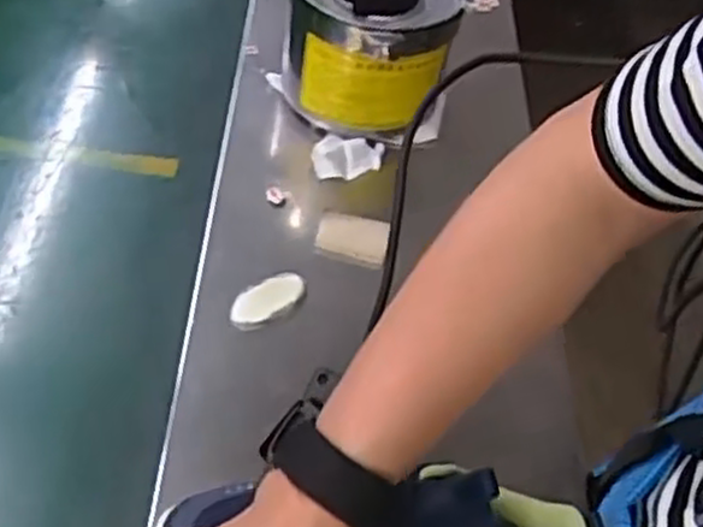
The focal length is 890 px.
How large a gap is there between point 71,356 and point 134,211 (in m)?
0.127

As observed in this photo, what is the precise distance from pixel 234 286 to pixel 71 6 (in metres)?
0.394

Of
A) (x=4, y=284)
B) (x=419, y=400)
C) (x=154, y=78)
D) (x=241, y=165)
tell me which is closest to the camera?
(x=419, y=400)

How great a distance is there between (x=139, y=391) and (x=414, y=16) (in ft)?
1.172

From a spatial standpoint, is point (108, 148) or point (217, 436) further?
point (108, 148)

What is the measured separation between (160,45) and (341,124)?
224 millimetres

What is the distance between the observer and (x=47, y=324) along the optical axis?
25.65 inches

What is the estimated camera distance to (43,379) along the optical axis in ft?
2.128

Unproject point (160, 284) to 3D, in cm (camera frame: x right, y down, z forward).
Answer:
(-14.9, 1.6, 69.0)

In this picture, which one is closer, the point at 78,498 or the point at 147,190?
the point at 78,498

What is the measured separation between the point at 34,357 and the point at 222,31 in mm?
388

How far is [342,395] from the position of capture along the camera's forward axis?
0.373 metres

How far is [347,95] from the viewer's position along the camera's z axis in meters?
0.710

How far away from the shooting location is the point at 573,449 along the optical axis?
27.62 inches

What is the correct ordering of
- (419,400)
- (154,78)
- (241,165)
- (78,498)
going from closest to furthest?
(419,400)
(78,498)
(241,165)
(154,78)

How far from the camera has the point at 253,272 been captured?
630mm

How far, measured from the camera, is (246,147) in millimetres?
726

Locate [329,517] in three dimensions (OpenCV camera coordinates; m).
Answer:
(-0.009, 0.102, 0.356)

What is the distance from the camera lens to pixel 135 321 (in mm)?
676

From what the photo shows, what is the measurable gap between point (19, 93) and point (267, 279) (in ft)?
1.140

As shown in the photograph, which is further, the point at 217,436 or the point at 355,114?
the point at 355,114

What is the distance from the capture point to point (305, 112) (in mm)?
741

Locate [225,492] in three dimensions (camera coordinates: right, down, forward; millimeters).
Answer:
(-67, 122, 475)
